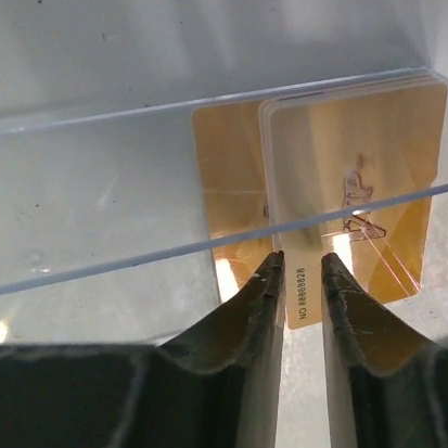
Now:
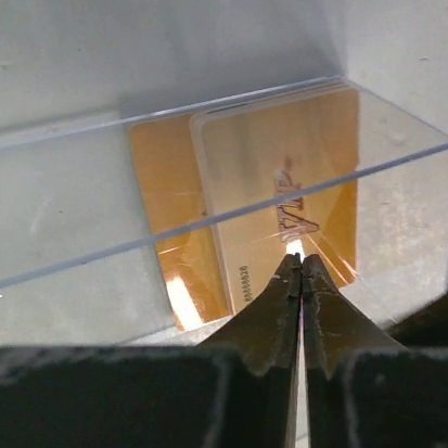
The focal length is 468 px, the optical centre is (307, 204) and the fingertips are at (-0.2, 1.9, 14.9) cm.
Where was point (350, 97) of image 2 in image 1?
[437, 92]
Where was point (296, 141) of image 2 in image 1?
[371, 138]
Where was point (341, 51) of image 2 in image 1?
[430, 41]
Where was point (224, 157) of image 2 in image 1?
[291, 151]
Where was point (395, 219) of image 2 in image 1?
out of view
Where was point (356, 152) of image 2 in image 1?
[436, 154]
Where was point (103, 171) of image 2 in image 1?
[164, 158]
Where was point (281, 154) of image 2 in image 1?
[353, 151]
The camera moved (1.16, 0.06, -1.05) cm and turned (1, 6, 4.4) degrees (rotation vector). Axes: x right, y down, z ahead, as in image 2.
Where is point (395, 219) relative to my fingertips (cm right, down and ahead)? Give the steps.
Match in image 1: out of view, so can't triangulate
Depth by eye ≈ 20.9 cm
Right of the camera = (x - centre x) × depth / focal length = (395 - 307) × 20.9 / 468 = 3.9 cm
Down from the camera = (y - centre y) × depth / focal length = (219 - 204) × 20.9 / 468 = 0.7 cm
Offset = (right, down, depth) - fingertips = (3.9, 0.7, 20.9) - (-0.2, 1.9, 14.9) = (4.1, -1.2, 6.0) cm
If I closed now, would that point be between the fingertips? no
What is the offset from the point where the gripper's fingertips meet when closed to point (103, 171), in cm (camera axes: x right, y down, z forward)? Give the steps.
Match in image 1: (164, 158)
Lens distortion: small
With the camera's turn undone = (164, 158) rotated by (-1, -6, -4.4) degrees = (106, 178)
Parallax in y = 178 - 171 = 7 px, too small to triangulate
Depth by eye ≈ 14.2 cm
Right of the camera = (x - centre x) × depth / focal length = (103 - 307) × 14.2 / 468 = -6.2 cm
Down from the camera = (y - centre y) × depth / focal length = (171 - 204) × 14.2 / 468 = -1.0 cm
Offset = (right, down, depth) - fingertips = (-6.2, -1.0, 14.2) - (-0.2, 1.9, 14.9) = (-6.0, -2.9, -0.7) cm
If I closed now, would that point be between the fingertips? no
